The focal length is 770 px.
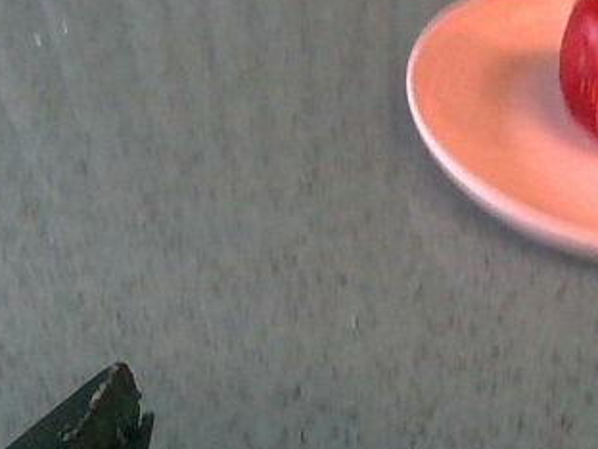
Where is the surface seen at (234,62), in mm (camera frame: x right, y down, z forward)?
(-32, -81, 388)

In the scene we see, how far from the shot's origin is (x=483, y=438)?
0.741ft

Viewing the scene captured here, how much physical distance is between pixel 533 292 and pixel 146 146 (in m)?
0.179

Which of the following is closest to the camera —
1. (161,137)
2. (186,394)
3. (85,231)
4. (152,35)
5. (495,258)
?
(186,394)

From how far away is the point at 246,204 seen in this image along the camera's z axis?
1.020 ft

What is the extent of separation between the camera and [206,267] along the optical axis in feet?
0.946

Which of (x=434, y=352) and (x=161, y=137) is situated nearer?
(x=434, y=352)

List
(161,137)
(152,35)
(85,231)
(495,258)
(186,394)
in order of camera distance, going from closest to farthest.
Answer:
(186,394) < (495,258) < (85,231) < (161,137) < (152,35)

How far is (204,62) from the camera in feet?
1.280

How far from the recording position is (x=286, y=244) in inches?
11.51

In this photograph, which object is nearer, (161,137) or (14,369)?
(14,369)

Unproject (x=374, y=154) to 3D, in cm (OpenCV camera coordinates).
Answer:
(3.3, -3.0, 32.7)

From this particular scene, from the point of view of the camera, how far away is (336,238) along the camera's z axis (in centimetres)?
29.2

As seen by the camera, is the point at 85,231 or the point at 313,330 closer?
the point at 313,330

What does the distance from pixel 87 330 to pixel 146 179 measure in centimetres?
7.9

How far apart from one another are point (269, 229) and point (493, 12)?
0.159 metres

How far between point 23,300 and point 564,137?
224mm

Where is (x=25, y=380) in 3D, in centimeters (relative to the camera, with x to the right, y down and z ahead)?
(-8.8, 5.1, 25.9)

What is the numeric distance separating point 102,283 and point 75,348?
29mm

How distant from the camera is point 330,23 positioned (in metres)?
0.409

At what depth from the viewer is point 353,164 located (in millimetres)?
323

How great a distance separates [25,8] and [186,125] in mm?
158

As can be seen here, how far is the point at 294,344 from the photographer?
258 millimetres
